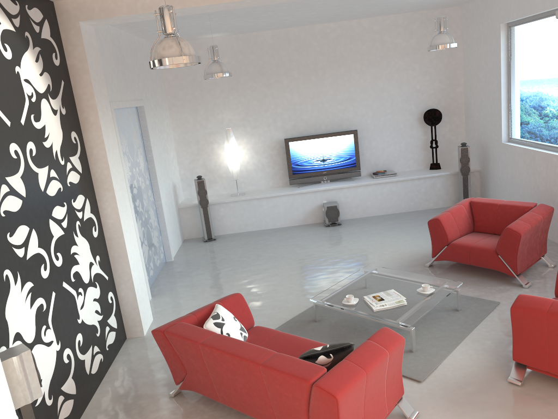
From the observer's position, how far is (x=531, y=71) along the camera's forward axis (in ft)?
22.5

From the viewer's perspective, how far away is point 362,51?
8.80m

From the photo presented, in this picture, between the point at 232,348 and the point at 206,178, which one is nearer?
the point at 232,348

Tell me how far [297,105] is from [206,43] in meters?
1.99

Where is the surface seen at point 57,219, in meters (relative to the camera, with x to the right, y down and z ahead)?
(-1.87, 0.09, 4.08)

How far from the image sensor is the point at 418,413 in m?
3.56

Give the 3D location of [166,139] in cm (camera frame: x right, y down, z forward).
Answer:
(-198, -122, 851)

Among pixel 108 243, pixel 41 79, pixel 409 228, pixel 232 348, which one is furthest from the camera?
pixel 409 228

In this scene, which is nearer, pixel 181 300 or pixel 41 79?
pixel 41 79

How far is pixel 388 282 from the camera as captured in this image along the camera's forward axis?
523cm

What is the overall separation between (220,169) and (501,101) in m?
5.00

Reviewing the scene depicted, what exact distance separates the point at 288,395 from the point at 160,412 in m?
1.46

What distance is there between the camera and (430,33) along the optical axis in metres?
8.75

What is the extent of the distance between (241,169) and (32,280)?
594 cm

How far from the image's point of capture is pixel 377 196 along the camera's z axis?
8.83 meters

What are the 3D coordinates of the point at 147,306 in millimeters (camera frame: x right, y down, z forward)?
(-1521, 1129, 5607)

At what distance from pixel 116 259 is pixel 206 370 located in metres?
2.03

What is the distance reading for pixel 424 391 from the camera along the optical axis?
3.83 m

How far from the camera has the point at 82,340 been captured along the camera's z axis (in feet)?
14.0

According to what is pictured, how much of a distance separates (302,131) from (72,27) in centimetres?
514

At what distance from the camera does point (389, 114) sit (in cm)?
908

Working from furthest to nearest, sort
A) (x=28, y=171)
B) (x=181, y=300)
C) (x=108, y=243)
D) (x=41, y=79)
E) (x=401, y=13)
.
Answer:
(x=401, y=13) → (x=181, y=300) → (x=108, y=243) → (x=41, y=79) → (x=28, y=171)

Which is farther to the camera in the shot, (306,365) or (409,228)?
(409,228)
